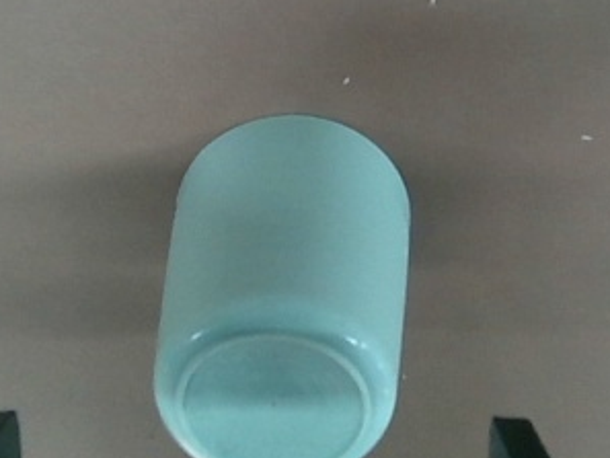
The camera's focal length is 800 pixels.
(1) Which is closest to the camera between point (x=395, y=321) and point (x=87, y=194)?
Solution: point (x=395, y=321)
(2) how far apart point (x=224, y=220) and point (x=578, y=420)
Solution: 17.0 cm
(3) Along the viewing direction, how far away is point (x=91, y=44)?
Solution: 22.9 cm
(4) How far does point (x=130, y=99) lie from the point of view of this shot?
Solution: 23.8 cm
